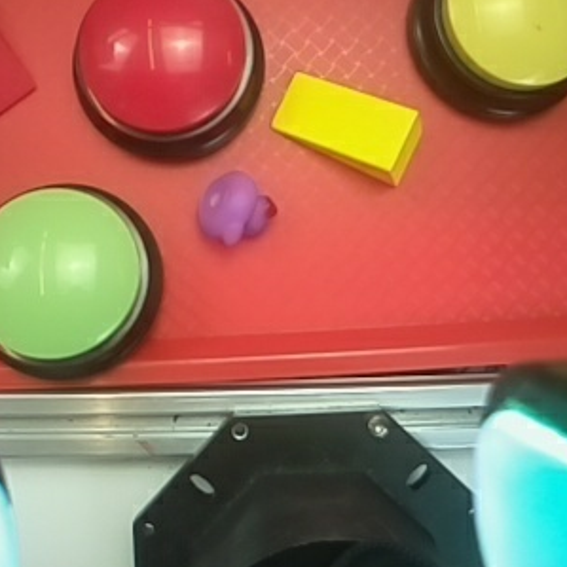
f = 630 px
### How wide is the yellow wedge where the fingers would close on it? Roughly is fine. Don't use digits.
Three centimetres

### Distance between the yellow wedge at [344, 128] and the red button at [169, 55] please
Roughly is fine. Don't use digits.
Eight centimetres

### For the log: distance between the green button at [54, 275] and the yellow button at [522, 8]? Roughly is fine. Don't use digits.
Twenty-three centimetres

